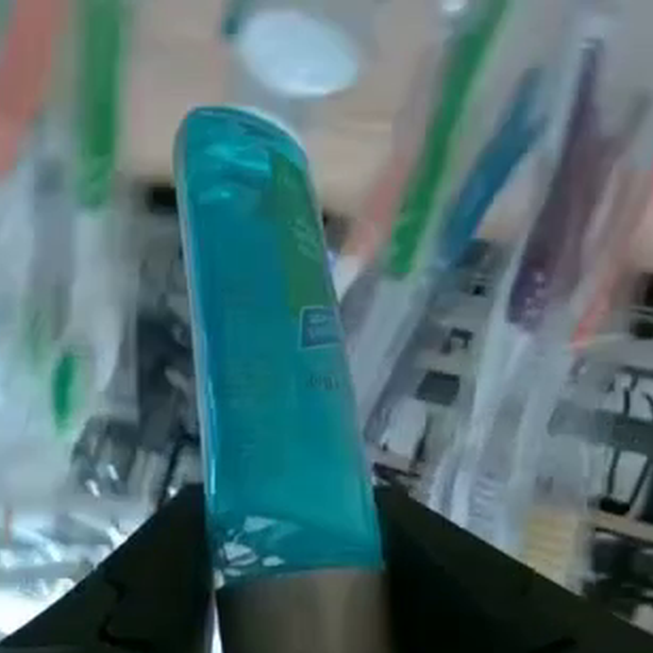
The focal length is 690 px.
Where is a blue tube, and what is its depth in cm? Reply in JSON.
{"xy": [286, 464], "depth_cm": 8.2}
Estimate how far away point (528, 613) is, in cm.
6.5
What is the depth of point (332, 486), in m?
0.083
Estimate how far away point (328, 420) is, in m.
0.086
